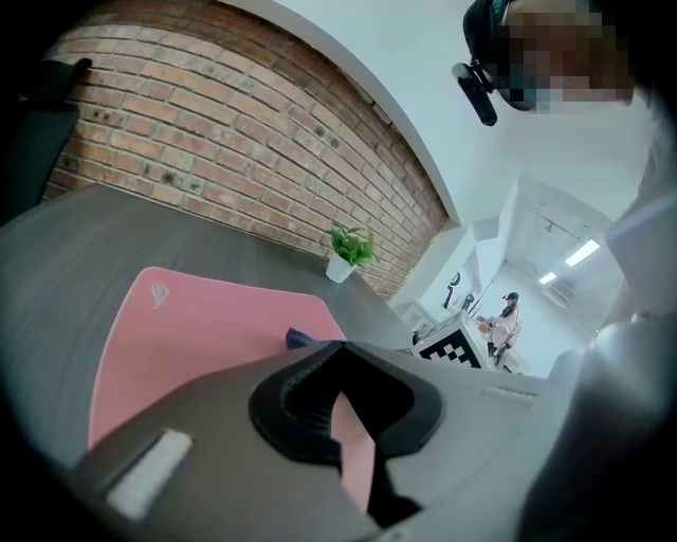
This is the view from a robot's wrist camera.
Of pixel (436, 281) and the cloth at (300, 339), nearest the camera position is the cloth at (300, 339).
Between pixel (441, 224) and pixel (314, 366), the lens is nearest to pixel (314, 366).
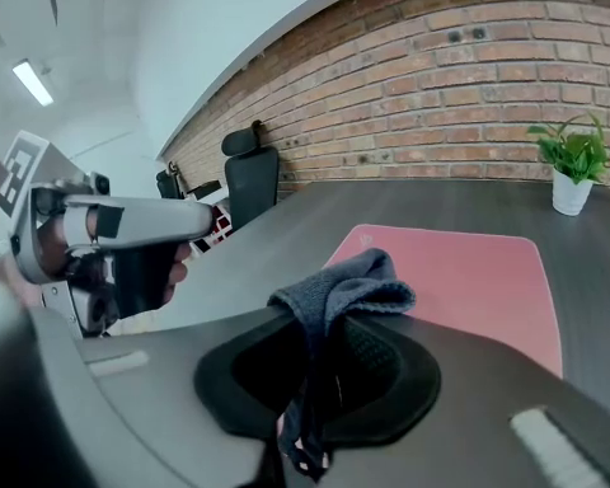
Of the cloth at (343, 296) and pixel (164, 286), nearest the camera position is the cloth at (343, 296).
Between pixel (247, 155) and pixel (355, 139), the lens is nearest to pixel (355, 139).
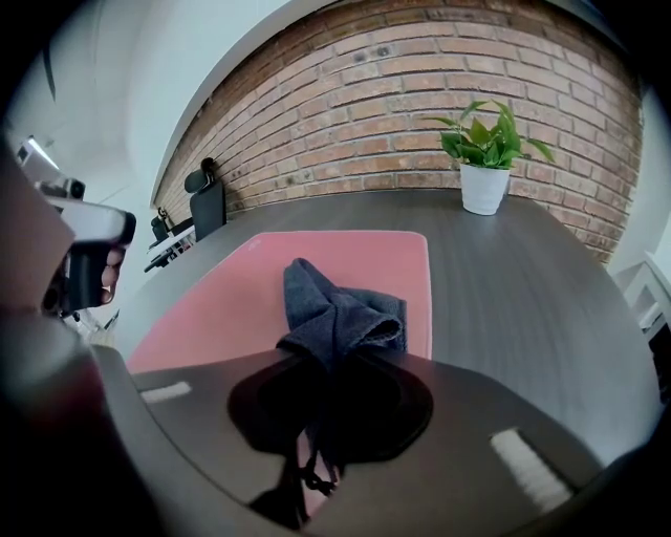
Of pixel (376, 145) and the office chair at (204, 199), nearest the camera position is pixel (376, 145).
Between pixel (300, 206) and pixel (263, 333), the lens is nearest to pixel (263, 333).
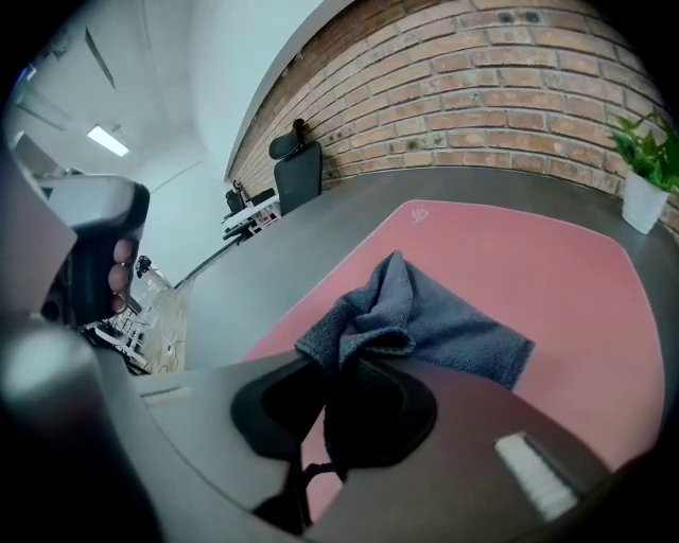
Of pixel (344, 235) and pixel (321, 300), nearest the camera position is pixel (321, 300).
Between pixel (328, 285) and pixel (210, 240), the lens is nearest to pixel (328, 285).
